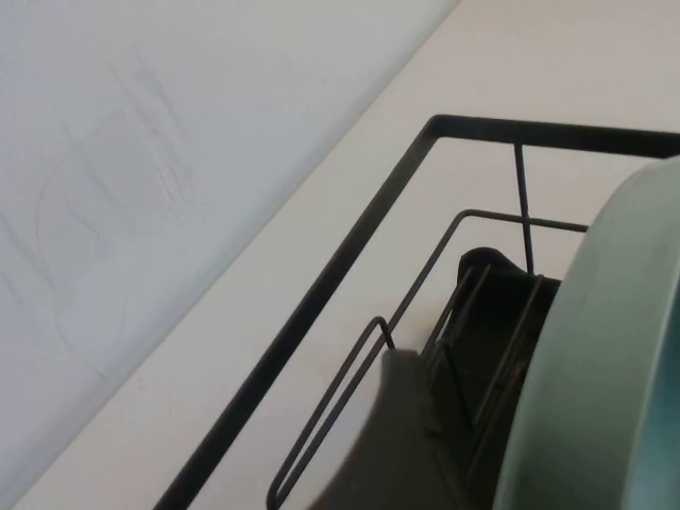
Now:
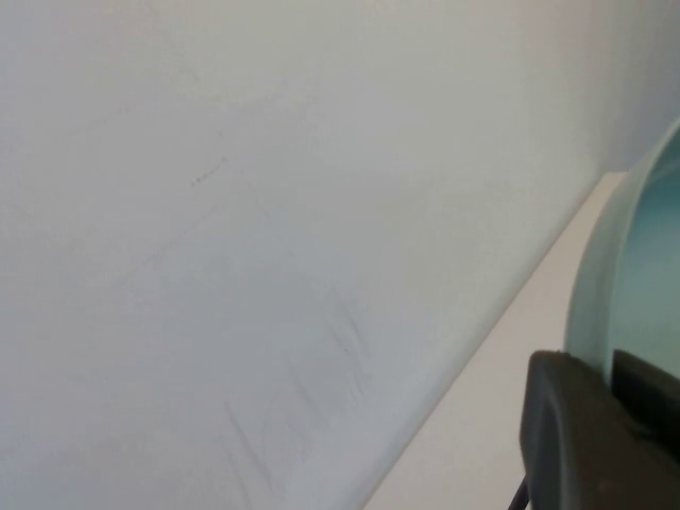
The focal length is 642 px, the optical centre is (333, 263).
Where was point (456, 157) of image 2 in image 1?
out of view
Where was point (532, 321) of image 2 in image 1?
[381, 139]
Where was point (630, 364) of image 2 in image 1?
on the gripper
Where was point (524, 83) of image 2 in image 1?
out of view
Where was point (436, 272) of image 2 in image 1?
[270, 65]
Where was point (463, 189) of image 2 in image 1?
out of view
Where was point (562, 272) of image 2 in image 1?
[418, 89]
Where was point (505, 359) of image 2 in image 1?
[348, 179]
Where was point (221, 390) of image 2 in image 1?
out of view
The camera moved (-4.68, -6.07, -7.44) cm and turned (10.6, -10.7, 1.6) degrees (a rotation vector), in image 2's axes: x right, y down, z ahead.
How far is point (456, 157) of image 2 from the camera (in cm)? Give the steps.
In image 1: out of view, so can't triangulate
Estimated depth ~ 53.3 cm
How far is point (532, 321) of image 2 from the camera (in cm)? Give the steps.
In image 1: (381, 139)
Lens distortion: small
Without the rotation = (381, 139) rotated by (-10.6, 10.7, -1.6) degrees = (501, 255)
Shift in y = 255 - 321 = -66 px
Pixels from centre = 255 - 263 = -8 px
Depth = (focal length * move down - pixels from centre * move ahead) / shift = (642 * (-6.07) - (-8) * (-7.44)) / (-66) = (-3896.94 - 59.52) / (-66) = -3956.46 / (-66) = 59.9 cm
